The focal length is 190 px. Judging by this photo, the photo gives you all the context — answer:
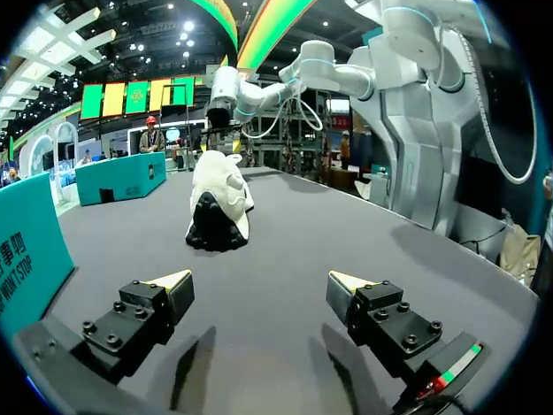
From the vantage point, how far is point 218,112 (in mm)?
487

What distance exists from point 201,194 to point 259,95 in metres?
0.578

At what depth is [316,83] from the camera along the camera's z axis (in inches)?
21.43

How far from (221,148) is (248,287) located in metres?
0.467

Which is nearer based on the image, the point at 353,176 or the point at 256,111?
the point at 256,111

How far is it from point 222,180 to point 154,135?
3640 mm

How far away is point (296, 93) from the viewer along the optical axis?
2.650 ft

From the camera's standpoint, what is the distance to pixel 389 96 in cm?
44.2

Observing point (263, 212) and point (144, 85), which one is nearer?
point (263, 212)

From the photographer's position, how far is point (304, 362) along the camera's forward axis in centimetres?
9.5

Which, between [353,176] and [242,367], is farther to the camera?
[353,176]

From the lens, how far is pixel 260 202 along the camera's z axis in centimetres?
45.0

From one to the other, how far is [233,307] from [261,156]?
270.8cm

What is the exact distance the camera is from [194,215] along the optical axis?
21.9 cm

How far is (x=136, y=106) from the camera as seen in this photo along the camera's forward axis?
11.664 ft

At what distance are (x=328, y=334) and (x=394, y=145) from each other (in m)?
0.787

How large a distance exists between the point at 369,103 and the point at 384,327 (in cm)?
80.8

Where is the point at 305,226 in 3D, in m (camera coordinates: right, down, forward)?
(0.050, 0.033, 0.317)

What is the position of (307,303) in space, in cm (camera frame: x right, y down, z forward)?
(2.9, 8.7, 15.2)

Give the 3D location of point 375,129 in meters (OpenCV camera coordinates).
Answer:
(0.416, -0.323, 0.655)

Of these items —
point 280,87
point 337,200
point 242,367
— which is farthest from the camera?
point 280,87

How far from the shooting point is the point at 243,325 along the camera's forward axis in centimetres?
12.8

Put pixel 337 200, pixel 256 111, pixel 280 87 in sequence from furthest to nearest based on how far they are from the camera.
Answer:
1. pixel 280 87
2. pixel 256 111
3. pixel 337 200
